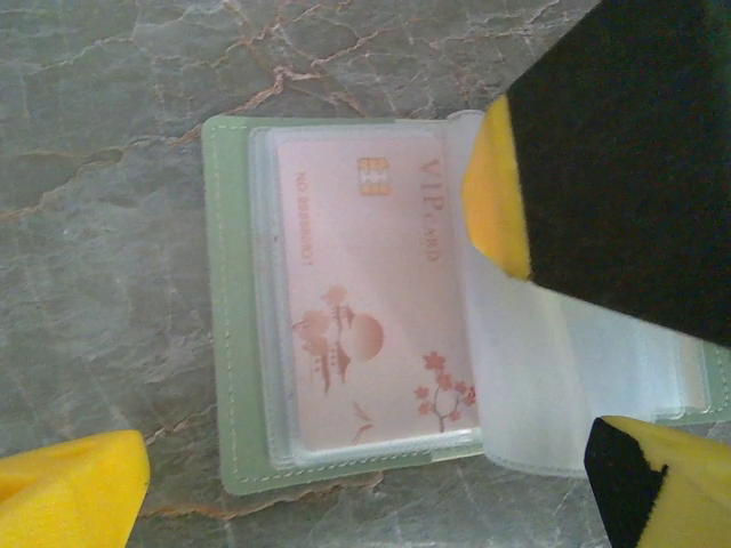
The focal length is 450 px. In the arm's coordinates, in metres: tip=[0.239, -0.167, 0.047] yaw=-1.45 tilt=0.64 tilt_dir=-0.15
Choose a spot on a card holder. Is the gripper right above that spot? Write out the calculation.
Card holder: pixel (234, 343)
Going straight down, the gripper lands at: (346, 420)
Offset right in the picture ≈ -0.031 m
Offset up in the picture ≈ 0.022 m
Picture right, in the arm's axes = (cos(yaw), sin(yaw)) = (cos(-1.45), sin(-1.45)) = (0.121, -0.993)
Picture up, in the arm's axes = (-sin(yaw), cos(yaw)) = (0.993, 0.121)
Move = offset right × picture right + offset up × picture up = -0.031 × (0.121, -0.993) + 0.022 × (0.993, 0.121) = (0.018, 0.033) m
Target = tip + move = (0.239, -0.167) + (0.018, 0.033) = (0.257, -0.134) m
Length of the move = √(0.018² + 0.033²) = 0.038 m
Lined up (within 0.02 m)? 0.038 ≥ 0.02, so no
